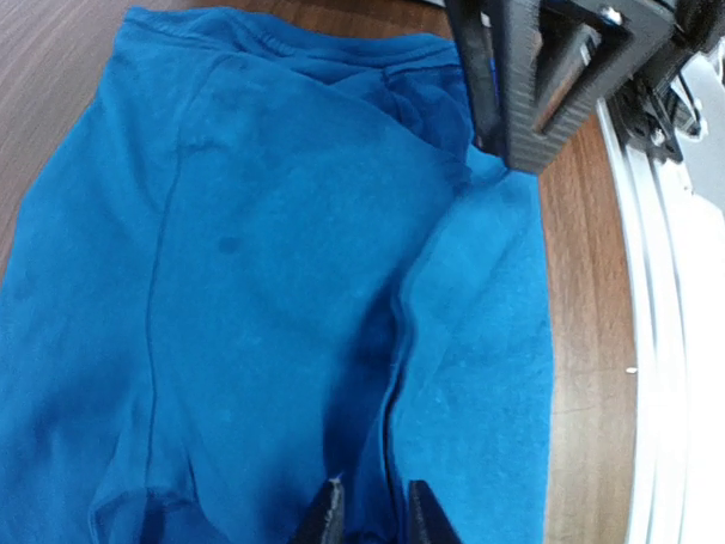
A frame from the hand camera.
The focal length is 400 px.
[request] Camera distance of the surface at (425, 488) (inches)?
[reply] around 3.3 inches
[request] I wonder if the surface at (660, 12) is further away from the camera than the surface at (69, 200).
[reply] no
[request] I'd like to know how much farther the surface at (649, 322) is than the surface at (75, 150) from where the camera is. (in inches)
[reply] around 1.1 inches
[request] Work out how far the surface at (406, 237) is from the camera's viewpoint. (in inches)
[reply] around 6.5 inches
[request] How far does the surface at (304, 133) lie from the point of view of this shot (inches)?
[reply] around 7.0 inches
